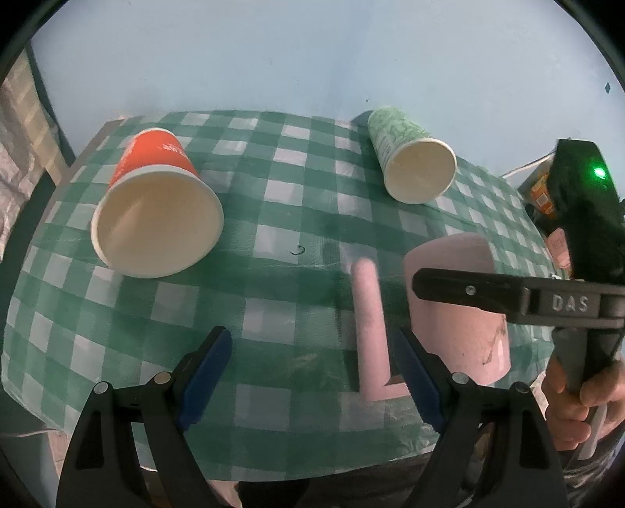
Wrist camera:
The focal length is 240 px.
Q1. Locate a green checked tablecloth and estimate the distance from the camera (cm).
A1. column 273, row 195, 21.3 cm

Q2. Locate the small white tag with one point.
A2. No small white tag in view, so I can't say.

Q3. distance from camera to point column 487, row 290?
A3. 8.4 cm

Q4. What is the direct line distance between the orange paper cup at column 156, row 222 and point column 116, row 305?
A4. 7.0 cm

Q5. Report the depth value at the green paper cup.
A5. 23.6 cm

